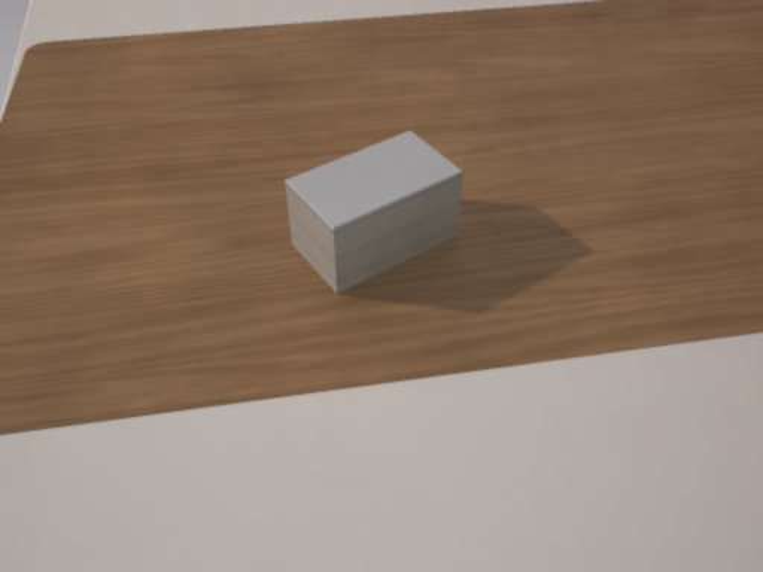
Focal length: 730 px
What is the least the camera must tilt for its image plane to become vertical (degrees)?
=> Roughly 46 deg.
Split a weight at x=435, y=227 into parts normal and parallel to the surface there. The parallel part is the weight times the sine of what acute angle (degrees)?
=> Roughly 90 deg.
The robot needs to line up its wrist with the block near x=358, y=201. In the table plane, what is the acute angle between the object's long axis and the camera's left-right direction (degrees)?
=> Roughly 35 deg.
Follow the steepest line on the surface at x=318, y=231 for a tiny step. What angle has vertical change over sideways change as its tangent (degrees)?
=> Roughly 90 deg.
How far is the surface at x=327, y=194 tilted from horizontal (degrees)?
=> Roughly 0 deg.
